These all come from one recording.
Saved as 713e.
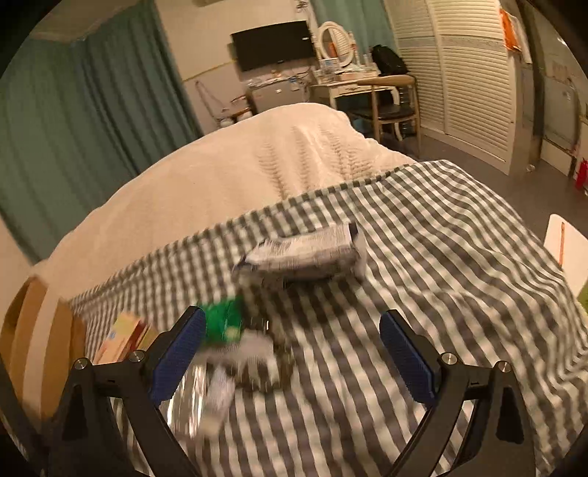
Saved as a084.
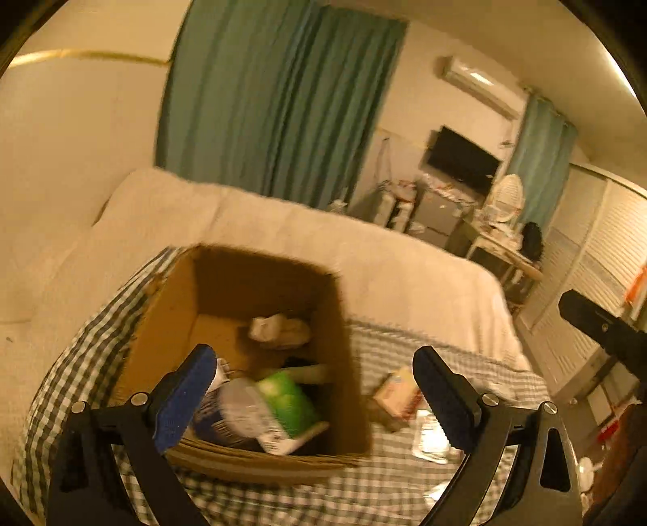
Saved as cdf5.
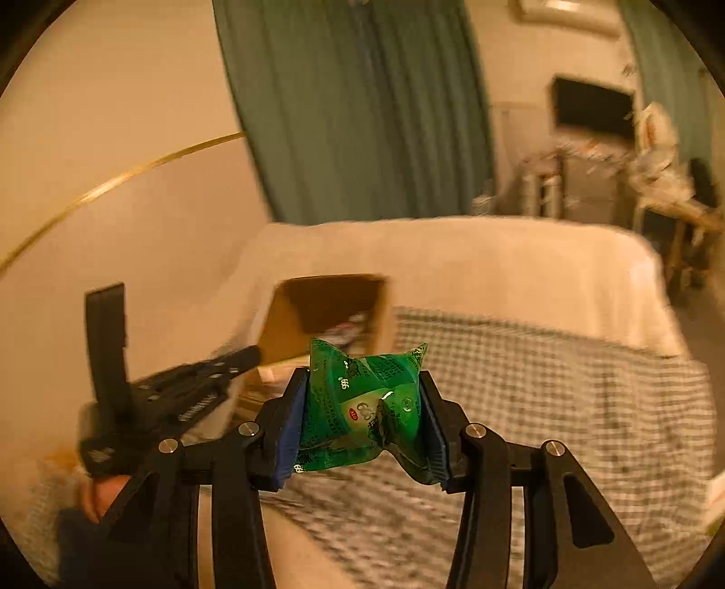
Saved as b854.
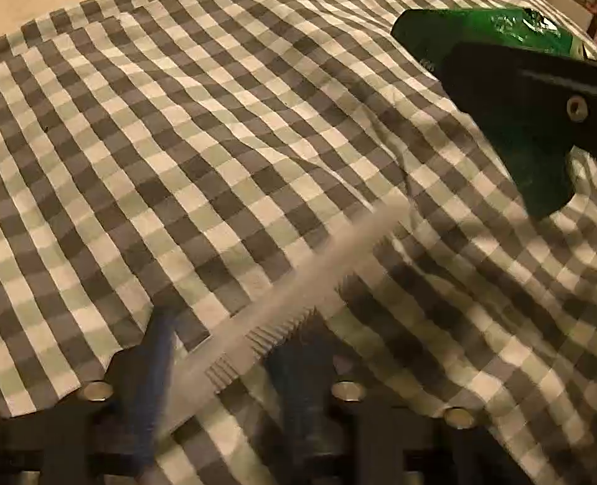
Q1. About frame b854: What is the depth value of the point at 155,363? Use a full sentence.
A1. The depth of the point at 155,363 is 87 millimetres.

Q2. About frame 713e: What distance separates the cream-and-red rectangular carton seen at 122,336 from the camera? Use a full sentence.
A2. The depth of the cream-and-red rectangular carton seen at 122,336 is 204 millimetres.

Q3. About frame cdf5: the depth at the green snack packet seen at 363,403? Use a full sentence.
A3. The green snack packet seen at 363,403 has a depth from the camera of 93 millimetres.

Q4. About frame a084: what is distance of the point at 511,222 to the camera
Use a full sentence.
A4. In camera coordinates, the point at 511,222 has a depth of 2008 millimetres.

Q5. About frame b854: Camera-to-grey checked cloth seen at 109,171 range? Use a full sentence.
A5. The grey checked cloth seen at 109,171 has a depth from the camera of 126 millimetres.

